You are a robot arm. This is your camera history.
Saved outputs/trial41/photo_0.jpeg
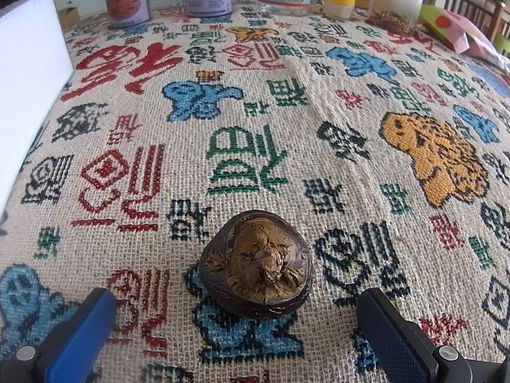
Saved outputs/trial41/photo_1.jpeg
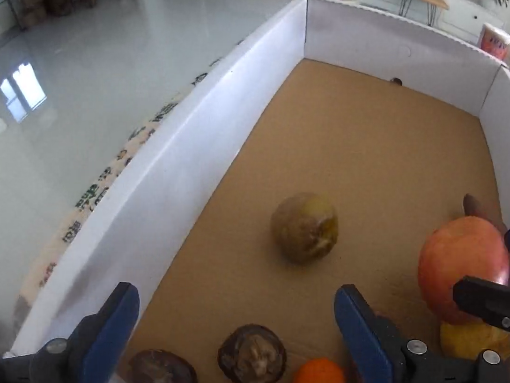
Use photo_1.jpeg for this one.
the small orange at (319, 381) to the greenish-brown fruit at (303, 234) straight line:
9cm
